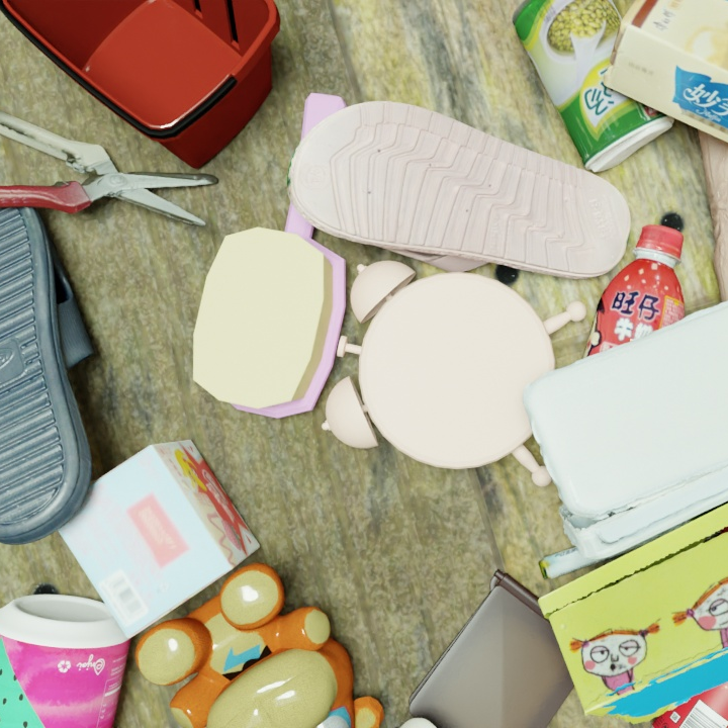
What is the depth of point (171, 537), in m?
0.566
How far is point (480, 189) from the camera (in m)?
0.605
